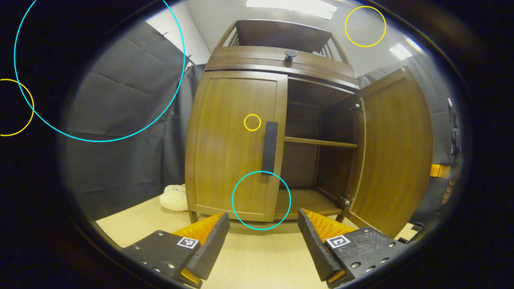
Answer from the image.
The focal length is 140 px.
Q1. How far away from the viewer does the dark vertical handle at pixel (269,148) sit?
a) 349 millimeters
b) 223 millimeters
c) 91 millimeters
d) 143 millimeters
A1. a

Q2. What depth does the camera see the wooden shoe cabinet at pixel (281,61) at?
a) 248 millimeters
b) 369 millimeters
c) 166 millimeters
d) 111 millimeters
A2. b

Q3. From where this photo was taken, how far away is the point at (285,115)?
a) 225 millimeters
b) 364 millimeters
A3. b

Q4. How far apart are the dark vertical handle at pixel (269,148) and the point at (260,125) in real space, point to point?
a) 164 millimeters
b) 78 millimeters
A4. b

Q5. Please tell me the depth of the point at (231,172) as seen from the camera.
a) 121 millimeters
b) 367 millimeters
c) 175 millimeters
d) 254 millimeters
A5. b

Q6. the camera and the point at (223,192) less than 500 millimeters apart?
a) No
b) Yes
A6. b

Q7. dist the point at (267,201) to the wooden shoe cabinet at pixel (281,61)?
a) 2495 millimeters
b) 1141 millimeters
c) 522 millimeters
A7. c

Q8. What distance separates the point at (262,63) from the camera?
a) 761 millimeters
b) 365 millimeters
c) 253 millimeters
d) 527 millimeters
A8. b

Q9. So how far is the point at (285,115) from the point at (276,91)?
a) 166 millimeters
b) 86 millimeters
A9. b

